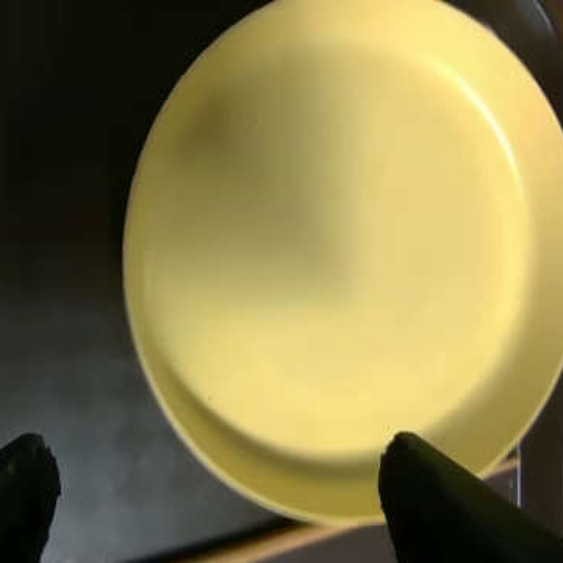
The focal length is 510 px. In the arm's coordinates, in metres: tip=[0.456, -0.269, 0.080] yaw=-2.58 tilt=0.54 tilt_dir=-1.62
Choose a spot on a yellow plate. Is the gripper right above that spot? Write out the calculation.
Yellow plate: at (355, 225)
Where the gripper would land: (129, 377)
Gap right in the image ~ 0.085 m
Gap up in the image ~ 0.054 m
Image right, in the arm's axes = (cos(yaw), sin(yaw)) = (cos(-2.58), sin(-2.58)) = (-0.846, -0.533)
Image up, in the arm's axes = (-sin(yaw), cos(yaw)) = (0.533, -0.846)
Move = gap right * image right + gap up * image up = 0.085 * (-0.846, -0.533) + 0.054 * (0.533, -0.846) = (-0.043, -0.091) m
New position = tip + move = (0.456, -0.269) + (-0.043, -0.091) = (0.413, -0.360) m
Length of the move = sqrt((-0.043)**2 + (-0.091)**2) = 0.101 m
Lined up (within 0.02 m)? 0.101 >= 0.02, so no
